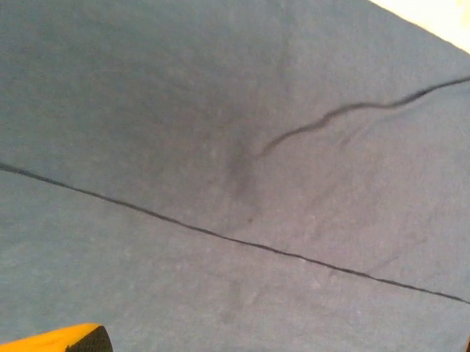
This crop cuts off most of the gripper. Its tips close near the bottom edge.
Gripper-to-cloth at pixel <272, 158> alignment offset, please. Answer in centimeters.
0.9 centimetres left, 0.5 centimetres up
